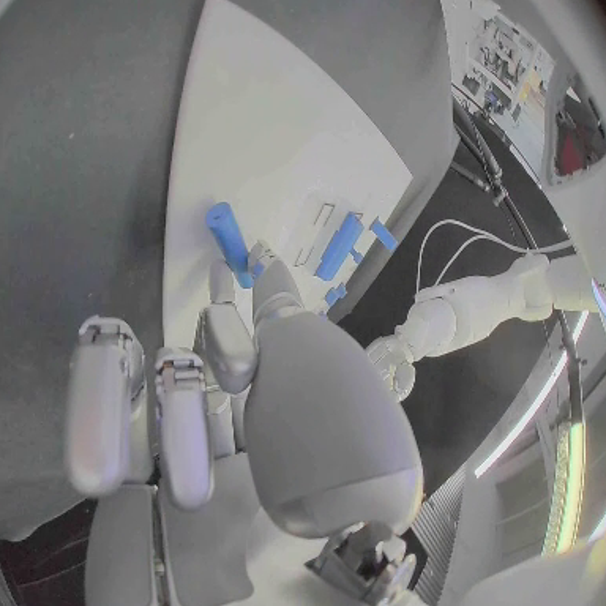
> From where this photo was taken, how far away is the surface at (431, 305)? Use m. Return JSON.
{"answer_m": 0.402}
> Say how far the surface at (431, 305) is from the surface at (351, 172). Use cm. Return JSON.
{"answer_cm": 32.3}
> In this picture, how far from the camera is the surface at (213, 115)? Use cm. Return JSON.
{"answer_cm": 7.3}
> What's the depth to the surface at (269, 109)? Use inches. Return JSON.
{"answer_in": 3.6}
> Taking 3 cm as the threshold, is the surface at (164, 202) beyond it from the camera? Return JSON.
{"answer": true}
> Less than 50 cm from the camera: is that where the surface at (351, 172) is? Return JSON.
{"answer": true}
